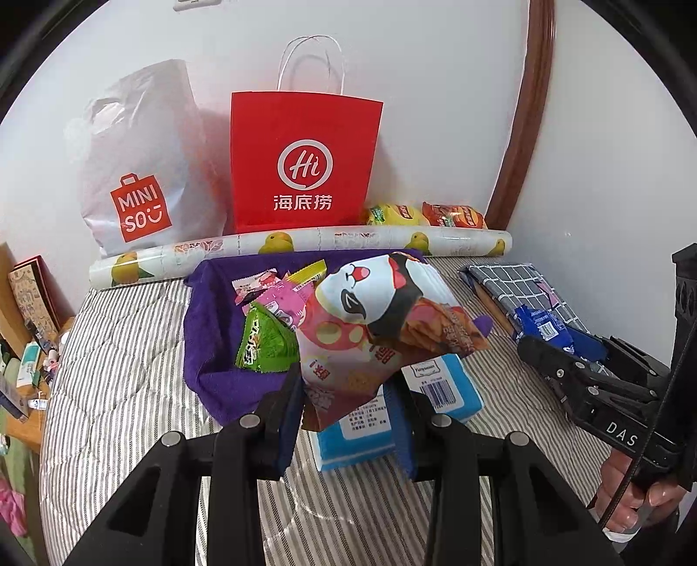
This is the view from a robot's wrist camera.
Please report the distance between the lens and the blue tissue pack at [361, 440]. (Unit: inches)

7.1 inches

Find the distance between the white plastic bag at [139, 173] and the camera. (Unit: inches)

10.0 inches

What distance separates pixel [315, 272] from the camera (inches)?

11.5 inches

How much distance lies between pixel [361, 100] and the white plastic bag at [139, 173], point to point (inches)?

13.2 inches

Looking at this photo, is pixel [572, 349] farther from the camera than pixel [392, 352]?

yes

How much farther away does pixel [472, 309] sit than pixel [361, 100] (inches)?

3.9 inches

